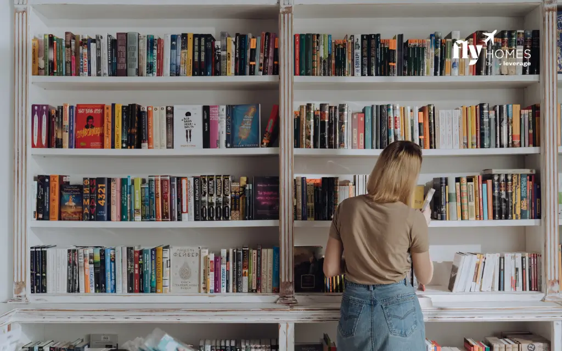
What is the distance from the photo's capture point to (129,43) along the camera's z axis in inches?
93.0

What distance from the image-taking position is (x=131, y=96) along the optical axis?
2.60 meters

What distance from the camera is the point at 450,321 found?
7.09 feet

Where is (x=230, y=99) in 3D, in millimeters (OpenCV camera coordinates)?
(-300, -454, 2594)

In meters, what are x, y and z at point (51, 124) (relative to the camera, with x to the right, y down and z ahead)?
(-1.25, -0.28, 2.37)

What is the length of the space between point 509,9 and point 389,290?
1.76m

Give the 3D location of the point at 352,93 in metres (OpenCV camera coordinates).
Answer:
(0.43, -0.49, 2.60)

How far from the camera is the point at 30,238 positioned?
233 cm

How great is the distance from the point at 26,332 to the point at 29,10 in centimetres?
175

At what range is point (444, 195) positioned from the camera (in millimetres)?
2373

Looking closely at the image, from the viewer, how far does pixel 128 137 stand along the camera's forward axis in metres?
2.37

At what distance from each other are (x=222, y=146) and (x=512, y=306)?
5.61 feet

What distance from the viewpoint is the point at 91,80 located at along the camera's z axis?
7.72 ft

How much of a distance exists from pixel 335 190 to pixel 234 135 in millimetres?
625

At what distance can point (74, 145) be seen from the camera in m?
2.38

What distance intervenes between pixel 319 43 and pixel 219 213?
1.07m

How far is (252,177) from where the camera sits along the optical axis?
239cm

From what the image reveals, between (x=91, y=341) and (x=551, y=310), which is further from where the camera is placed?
(x=91, y=341)

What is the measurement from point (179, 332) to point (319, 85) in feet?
5.43
